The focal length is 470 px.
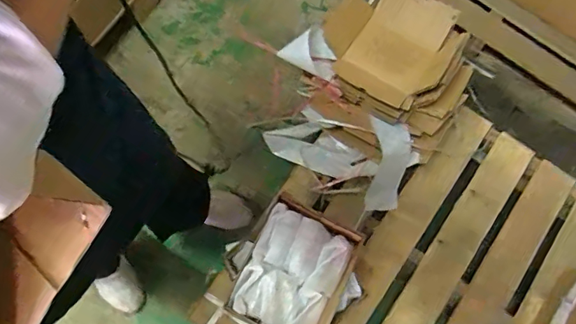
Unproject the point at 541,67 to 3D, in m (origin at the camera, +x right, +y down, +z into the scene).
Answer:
(0.733, -0.274, 1.373)

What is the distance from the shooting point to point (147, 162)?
41.70 inches

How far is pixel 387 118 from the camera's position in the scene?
1.145 m

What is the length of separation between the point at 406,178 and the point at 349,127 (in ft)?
0.628

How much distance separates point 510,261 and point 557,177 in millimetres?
258

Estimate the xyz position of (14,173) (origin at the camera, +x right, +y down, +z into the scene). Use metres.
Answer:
(-0.148, 0.006, 0.258)

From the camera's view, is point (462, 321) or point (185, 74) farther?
point (185, 74)

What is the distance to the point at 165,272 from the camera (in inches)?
47.45

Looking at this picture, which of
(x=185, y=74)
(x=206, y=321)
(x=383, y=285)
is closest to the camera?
(x=206, y=321)

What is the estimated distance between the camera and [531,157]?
4.121ft

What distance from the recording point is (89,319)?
1.187m

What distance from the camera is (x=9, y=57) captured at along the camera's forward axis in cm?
24.1

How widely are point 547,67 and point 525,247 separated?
0.522 meters

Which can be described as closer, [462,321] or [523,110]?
[462,321]

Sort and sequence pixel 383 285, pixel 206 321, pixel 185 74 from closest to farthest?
pixel 206 321, pixel 383 285, pixel 185 74

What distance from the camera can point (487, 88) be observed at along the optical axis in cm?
149.0

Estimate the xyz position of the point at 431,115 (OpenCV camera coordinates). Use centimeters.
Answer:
(34.2, -11.0, 113.2)

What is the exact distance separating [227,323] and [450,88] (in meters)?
0.717

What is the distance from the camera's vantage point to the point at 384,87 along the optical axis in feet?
3.729

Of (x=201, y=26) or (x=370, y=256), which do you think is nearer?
(x=370, y=256)

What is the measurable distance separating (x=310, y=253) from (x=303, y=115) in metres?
0.539

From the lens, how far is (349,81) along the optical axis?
3.788ft

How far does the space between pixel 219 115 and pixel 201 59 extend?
7.15 inches
